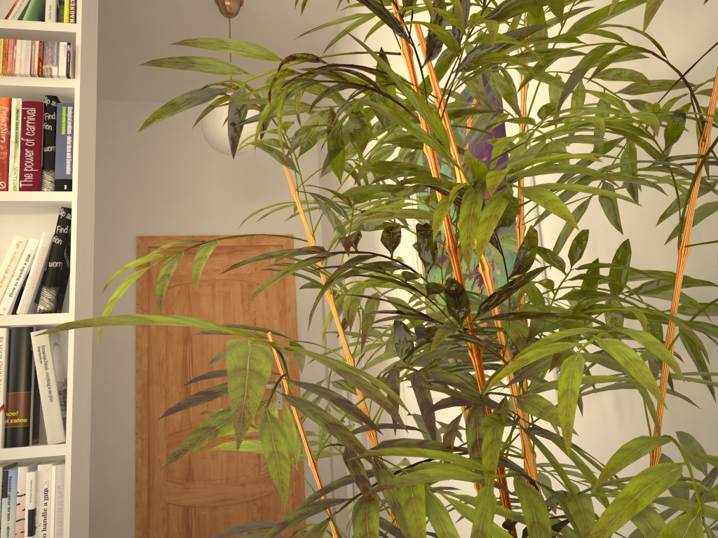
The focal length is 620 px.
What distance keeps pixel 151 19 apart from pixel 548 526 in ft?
10.5

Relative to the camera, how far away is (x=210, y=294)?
147 inches

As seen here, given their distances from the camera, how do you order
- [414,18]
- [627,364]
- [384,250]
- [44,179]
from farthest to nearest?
[384,250]
[414,18]
[44,179]
[627,364]

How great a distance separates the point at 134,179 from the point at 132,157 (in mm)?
139

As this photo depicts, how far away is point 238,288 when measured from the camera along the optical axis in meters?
3.78

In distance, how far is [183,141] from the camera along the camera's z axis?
12.7ft

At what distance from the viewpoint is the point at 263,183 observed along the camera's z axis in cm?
393

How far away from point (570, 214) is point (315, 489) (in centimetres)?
349

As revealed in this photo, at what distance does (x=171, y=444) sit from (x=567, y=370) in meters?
3.48

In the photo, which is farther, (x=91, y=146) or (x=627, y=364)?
(x=91, y=146)

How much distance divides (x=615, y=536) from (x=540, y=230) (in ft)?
1.88

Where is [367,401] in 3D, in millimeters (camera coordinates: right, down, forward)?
(42, 649, 2952)

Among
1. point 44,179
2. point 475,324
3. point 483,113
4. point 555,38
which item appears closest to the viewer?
point 555,38

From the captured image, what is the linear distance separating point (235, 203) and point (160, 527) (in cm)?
191

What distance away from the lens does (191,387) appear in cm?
361

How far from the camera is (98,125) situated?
378 centimetres

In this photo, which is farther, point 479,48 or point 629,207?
point 629,207

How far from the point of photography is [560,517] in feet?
1.48

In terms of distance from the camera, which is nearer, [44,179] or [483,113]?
[483,113]

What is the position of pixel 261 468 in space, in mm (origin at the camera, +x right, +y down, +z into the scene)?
(-567, 1187, 3605)

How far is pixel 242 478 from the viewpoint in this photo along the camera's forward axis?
11.7 feet

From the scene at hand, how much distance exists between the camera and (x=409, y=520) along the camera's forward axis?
40cm

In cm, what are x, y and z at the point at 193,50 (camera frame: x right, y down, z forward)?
(-89, -115, 333)
